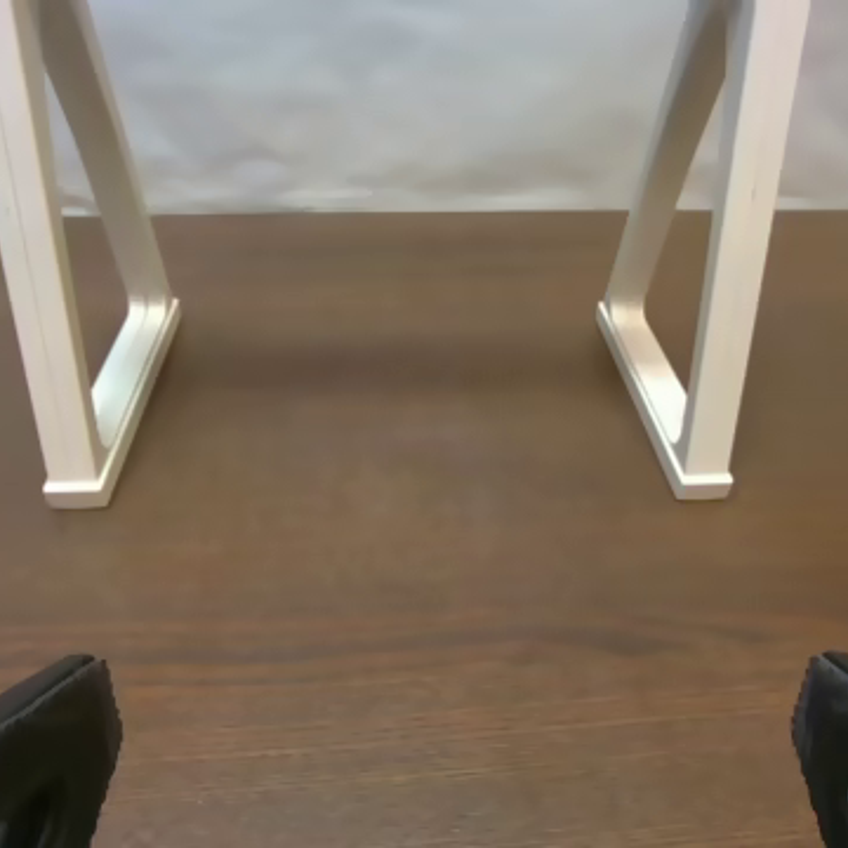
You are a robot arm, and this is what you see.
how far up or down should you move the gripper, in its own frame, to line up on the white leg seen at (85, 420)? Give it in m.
0.078 m down

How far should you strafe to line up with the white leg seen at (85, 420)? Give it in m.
0.161 m left

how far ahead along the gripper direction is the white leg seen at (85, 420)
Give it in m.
roughly 0.213 m

